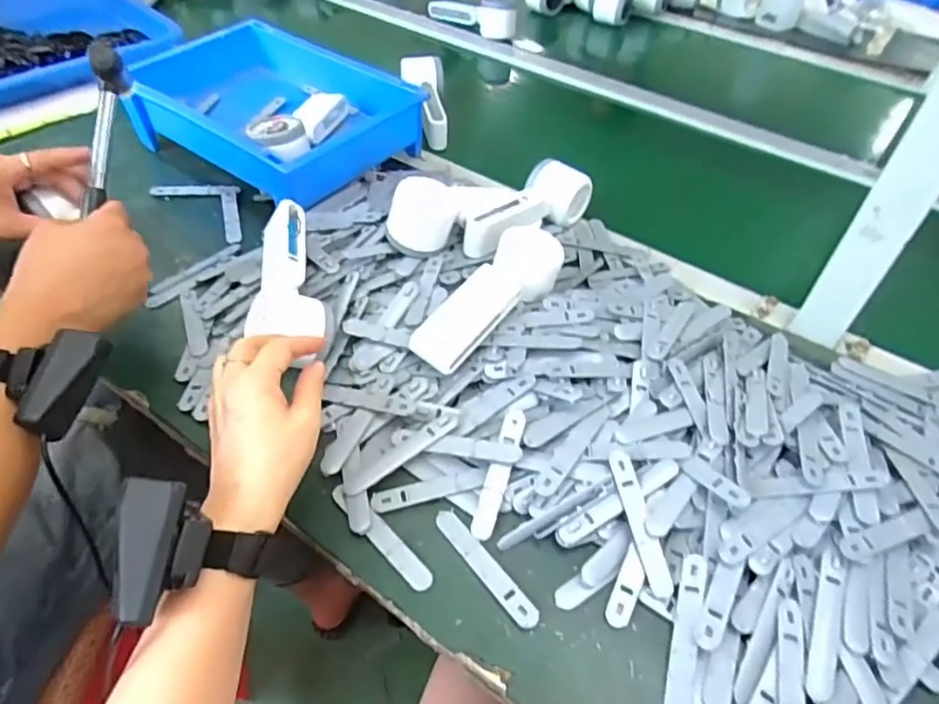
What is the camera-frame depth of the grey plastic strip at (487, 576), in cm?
39.3
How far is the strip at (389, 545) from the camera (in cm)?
40.4
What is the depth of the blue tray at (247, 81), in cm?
70.6
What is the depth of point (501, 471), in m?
0.42
